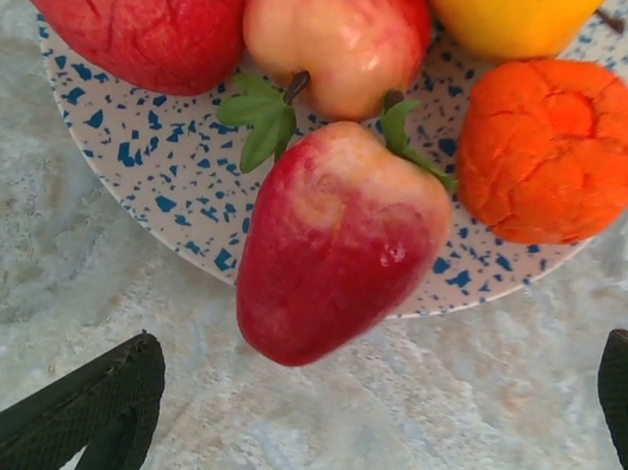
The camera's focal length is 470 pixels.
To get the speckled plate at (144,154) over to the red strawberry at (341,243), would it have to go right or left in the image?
right
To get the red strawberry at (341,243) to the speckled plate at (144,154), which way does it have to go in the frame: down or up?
up
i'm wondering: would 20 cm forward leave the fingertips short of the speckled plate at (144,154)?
no
